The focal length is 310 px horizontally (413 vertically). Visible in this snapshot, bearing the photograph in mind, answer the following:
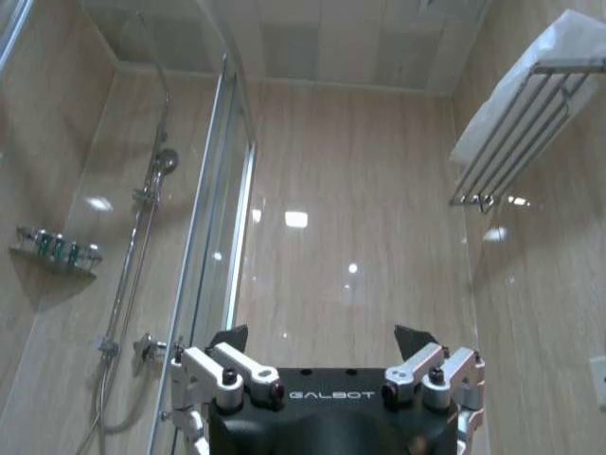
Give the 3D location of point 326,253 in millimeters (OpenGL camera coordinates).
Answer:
(98, -85, -1489)

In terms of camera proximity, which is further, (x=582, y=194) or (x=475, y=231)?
(x=475, y=231)

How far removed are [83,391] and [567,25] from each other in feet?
6.061

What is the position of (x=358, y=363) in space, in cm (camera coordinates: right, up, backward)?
(22.8, -43.5, -133.2)

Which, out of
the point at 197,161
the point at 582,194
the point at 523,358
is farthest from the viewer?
the point at 197,161

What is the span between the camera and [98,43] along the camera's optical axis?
165.7 centimetres

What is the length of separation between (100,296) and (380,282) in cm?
129.1

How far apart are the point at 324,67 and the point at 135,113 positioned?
3.515 feet

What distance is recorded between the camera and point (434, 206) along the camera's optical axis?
157.6cm

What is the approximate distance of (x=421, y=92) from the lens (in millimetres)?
1745

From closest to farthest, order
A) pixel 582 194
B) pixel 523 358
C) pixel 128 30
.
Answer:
1. pixel 582 194
2. pixel 523 358
3. pixel 128 30

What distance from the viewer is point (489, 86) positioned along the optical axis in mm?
1337

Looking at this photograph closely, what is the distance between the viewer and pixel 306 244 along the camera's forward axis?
150.3cm

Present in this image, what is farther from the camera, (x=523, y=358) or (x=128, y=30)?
(x=128, y=30)

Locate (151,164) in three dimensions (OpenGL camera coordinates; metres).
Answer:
(-0.798, 0.253, -1.589)

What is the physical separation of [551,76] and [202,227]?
1.054 m

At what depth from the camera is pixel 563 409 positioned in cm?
87.9

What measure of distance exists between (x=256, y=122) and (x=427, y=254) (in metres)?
1.045

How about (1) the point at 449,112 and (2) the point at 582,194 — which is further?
(1) the point at 449,112

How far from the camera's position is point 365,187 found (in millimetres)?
1604

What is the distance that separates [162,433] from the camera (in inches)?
33.78

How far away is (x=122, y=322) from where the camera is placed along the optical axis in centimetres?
135.6

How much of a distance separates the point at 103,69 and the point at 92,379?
125.2 centimetres
